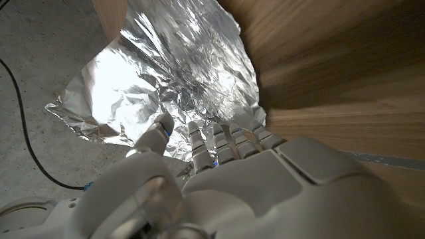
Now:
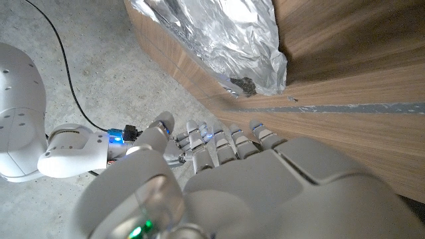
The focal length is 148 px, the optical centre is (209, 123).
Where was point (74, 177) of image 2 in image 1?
hidden
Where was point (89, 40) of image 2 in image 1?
[62, 60]
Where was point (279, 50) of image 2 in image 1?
[259, 101]
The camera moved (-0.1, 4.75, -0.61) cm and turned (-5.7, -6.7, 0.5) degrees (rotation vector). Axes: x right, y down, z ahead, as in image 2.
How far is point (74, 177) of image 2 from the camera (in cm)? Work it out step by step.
In image 1: hidden, so can't triangulate
Depth ~ 70.7 cm
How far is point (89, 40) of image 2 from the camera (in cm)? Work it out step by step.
In image 1: (62, 60)
Lens distortion: small, but non-square pixels can throw off triangulation
Depth ~ 71.4 cm
